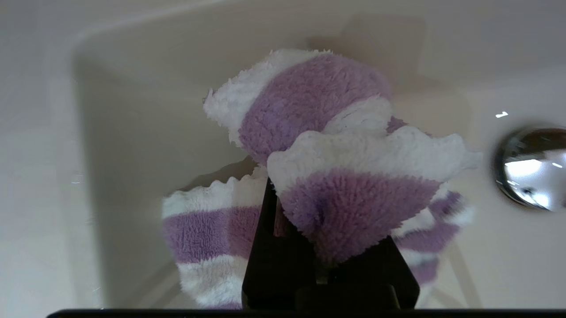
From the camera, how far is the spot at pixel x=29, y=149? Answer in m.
approximately 0.238 m
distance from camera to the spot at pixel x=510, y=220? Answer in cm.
approximately 23.3 cm
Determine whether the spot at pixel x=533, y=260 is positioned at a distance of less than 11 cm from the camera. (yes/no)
no
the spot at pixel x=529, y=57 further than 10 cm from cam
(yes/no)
yes
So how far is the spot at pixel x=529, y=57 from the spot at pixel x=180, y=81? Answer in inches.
approximately 10.6 in
